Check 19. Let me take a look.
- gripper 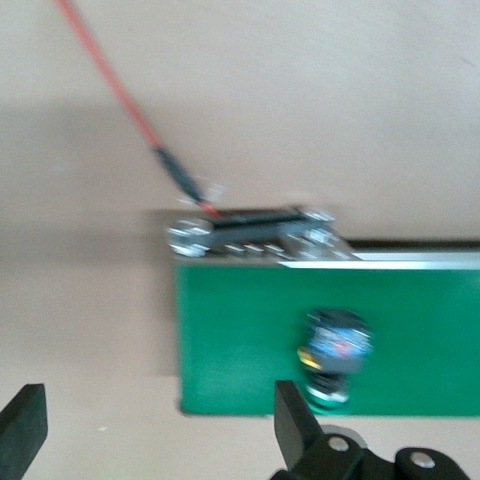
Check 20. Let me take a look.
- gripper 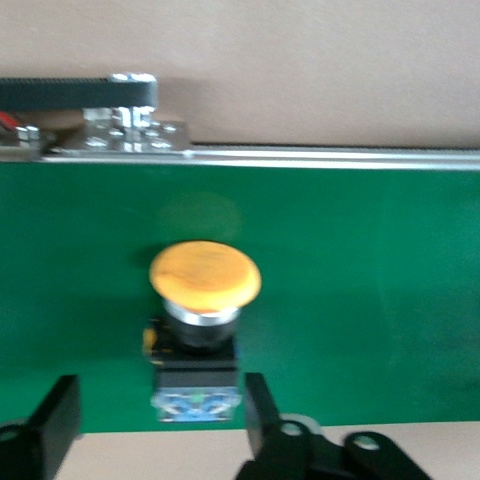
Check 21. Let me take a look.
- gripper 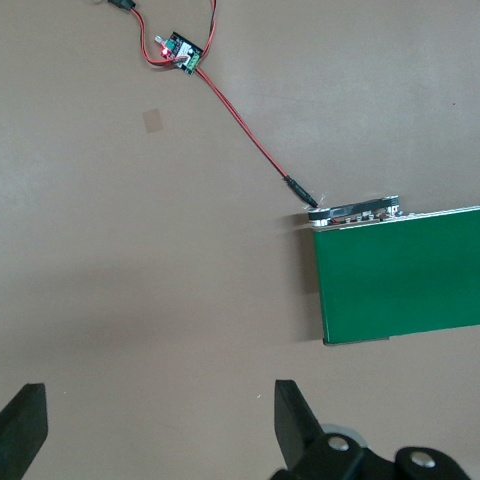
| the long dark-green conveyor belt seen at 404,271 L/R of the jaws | right |
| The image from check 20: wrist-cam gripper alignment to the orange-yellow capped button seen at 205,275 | right 1.7 cm, up 5.1 cm |
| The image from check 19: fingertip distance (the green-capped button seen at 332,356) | 18.6 cm |
